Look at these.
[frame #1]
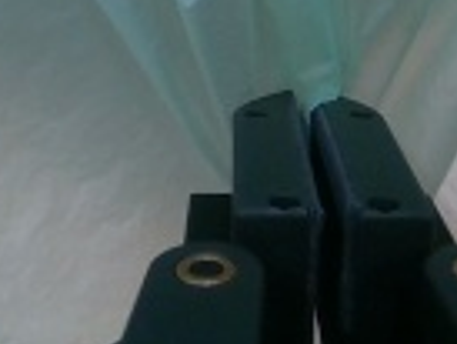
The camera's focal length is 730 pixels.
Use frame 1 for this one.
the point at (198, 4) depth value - 5 inches
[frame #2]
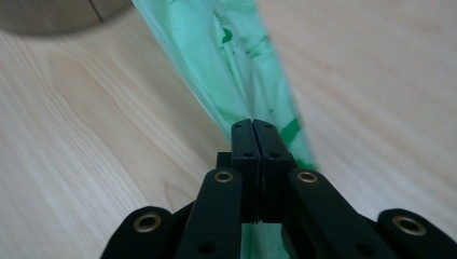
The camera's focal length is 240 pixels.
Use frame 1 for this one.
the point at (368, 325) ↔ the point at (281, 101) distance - 2 inches
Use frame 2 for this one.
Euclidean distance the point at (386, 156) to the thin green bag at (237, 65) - 4 inches
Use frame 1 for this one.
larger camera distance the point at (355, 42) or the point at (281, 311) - The point at (355, 42)
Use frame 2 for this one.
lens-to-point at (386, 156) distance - 5 inches
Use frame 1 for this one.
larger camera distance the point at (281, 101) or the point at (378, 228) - The point at (281, 101)
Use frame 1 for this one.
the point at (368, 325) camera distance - 3 inches
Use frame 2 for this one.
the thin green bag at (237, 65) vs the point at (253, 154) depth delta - 3 inches
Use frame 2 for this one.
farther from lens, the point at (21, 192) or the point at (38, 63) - The point at (38, 63)
